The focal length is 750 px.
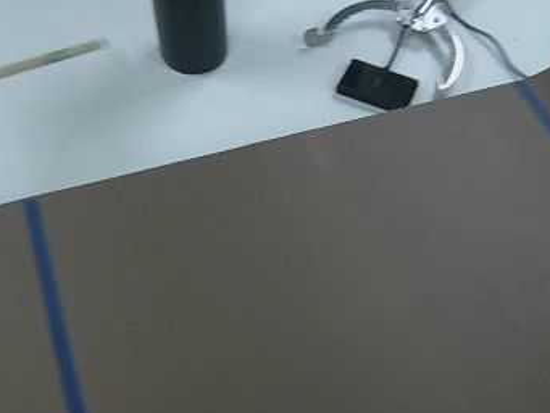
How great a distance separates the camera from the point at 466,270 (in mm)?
482

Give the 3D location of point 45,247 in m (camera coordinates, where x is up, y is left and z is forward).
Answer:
(-0.029, 0.162, 0.531)

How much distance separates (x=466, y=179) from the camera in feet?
1.709

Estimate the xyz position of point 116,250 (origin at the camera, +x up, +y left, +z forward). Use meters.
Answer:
(-0.031, 0.110, 0.522)

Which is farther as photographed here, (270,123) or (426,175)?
(270,123)

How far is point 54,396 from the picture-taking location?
0.467 m

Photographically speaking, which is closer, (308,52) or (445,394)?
(445,394)

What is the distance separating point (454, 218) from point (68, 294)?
0.266 meters

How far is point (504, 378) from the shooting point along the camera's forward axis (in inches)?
17.26

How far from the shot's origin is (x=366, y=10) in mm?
769

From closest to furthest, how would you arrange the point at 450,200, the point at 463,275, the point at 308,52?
the point at 463,275, the point at 450,200, the point at 308,52

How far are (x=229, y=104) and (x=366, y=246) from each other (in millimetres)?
282

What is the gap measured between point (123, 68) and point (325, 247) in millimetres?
369

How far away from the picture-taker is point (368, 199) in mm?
521

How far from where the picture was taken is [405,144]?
0.544 meters

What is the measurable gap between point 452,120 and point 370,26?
25.3cm

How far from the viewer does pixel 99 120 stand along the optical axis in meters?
0.739

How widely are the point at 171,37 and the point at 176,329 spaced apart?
1.081 feet

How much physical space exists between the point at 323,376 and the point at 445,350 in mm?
76

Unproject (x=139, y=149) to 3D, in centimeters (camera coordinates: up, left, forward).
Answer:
(5.4, 12.7, 70.5)

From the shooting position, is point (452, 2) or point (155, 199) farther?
point (452, 2)

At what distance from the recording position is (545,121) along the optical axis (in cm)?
54.0

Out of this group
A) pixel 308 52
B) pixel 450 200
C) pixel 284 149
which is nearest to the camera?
pixel 450 200
